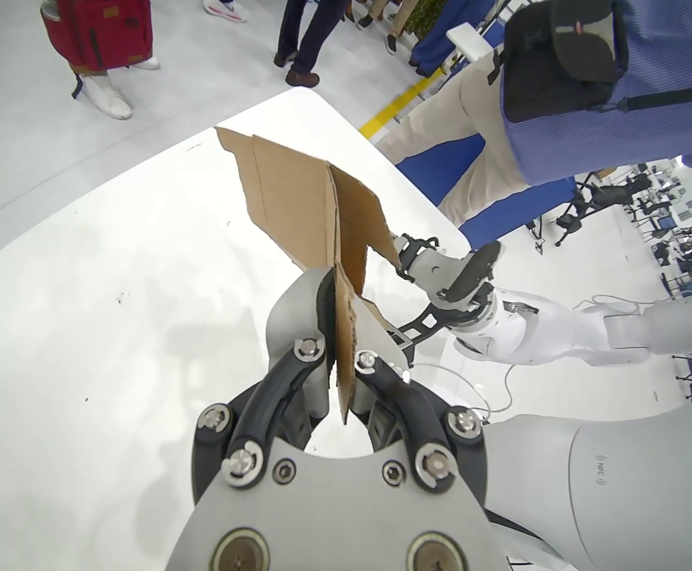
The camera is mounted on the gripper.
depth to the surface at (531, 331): 328mm
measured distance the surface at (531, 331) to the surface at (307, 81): 2023mm
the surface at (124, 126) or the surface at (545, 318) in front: the surface at (545, 318)
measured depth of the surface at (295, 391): 80mm
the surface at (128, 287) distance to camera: 308mm
